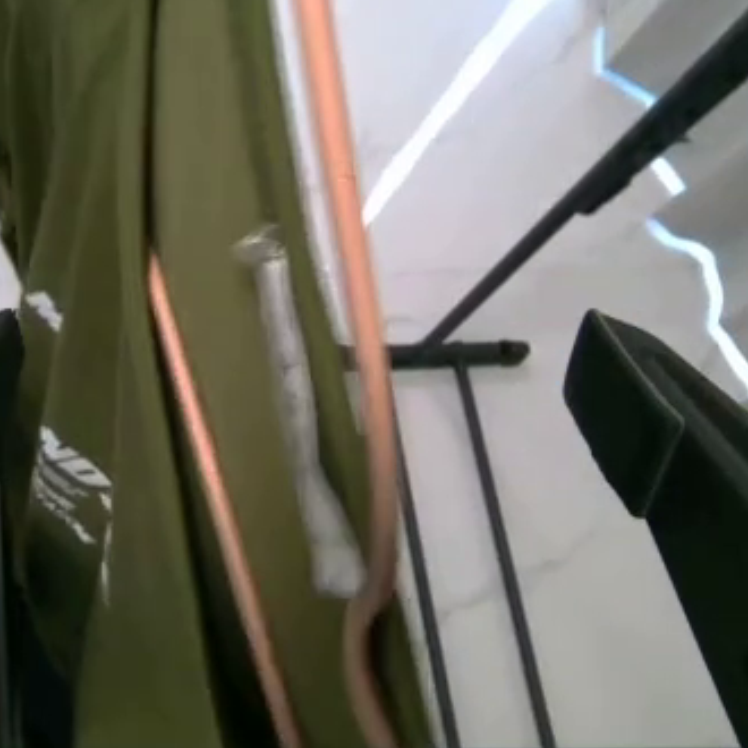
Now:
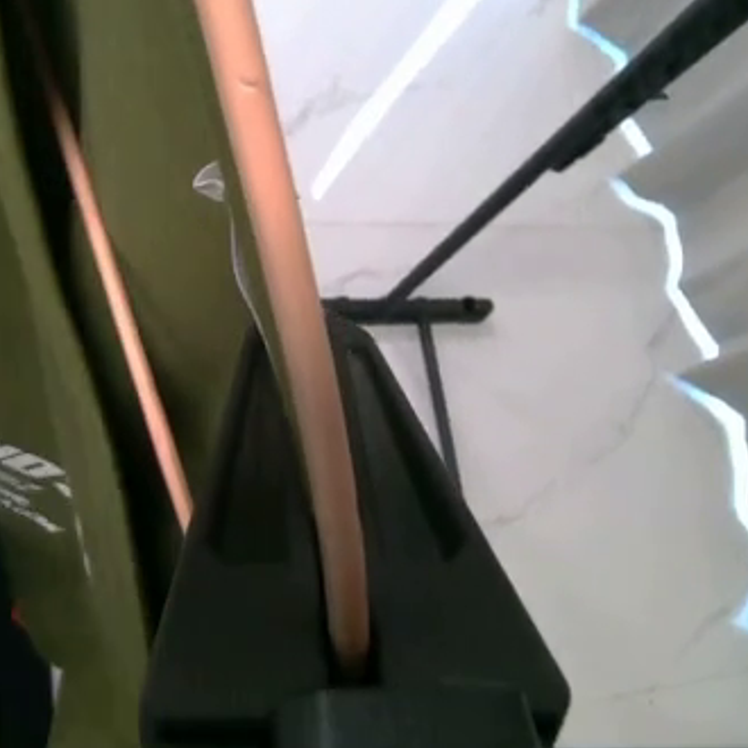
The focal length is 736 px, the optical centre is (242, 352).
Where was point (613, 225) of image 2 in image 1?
[647, 265]
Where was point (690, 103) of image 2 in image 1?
[716, 145]
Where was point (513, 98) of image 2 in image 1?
[541, 144]
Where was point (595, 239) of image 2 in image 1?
[630, 279]
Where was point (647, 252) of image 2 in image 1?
[685, 290]
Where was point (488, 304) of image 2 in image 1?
[524, 347]
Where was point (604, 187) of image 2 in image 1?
[636, 227]
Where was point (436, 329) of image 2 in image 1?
[473, 373]
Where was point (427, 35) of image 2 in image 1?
[453, 87]
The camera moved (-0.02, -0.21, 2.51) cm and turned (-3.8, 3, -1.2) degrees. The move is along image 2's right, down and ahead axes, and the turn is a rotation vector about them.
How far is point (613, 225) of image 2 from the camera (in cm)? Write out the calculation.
In image 1: (647, 265)
Lens distortion: small
With the camera's turn undone = (647, 265) rotated by (3.8, -3, 1.2) degrees = (604, 226)
Shift in x = 604 - 613 = -9 px, too small to triangulate
Depth ≈ 140.9 cm
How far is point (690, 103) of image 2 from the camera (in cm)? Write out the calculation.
In image 1: (716, 145)
Lens distortion: too large to triangulate
Depth ≈ 136.4 cm
